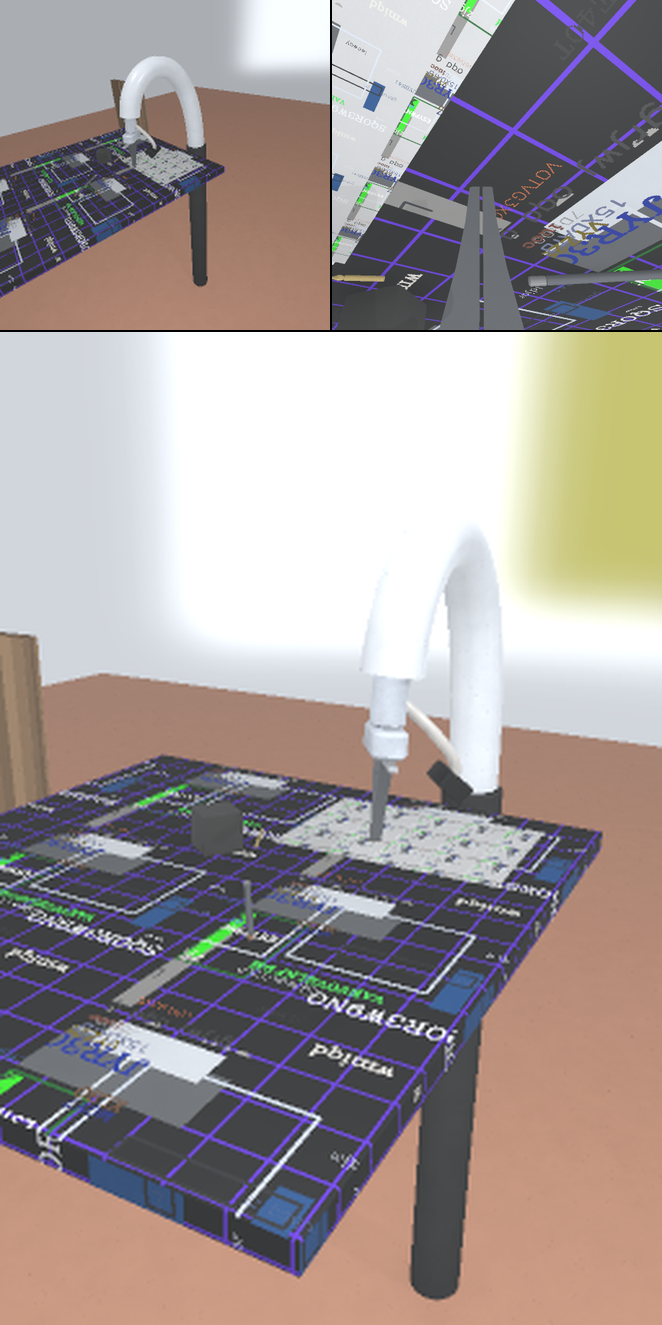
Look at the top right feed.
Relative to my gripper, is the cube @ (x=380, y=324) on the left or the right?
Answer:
left
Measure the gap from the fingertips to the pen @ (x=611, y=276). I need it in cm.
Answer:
18.6
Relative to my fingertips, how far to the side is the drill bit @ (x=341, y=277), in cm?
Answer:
left: 10.7
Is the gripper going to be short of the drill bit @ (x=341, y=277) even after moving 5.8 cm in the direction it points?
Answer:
no
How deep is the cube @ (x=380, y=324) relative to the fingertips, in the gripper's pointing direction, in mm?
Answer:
17
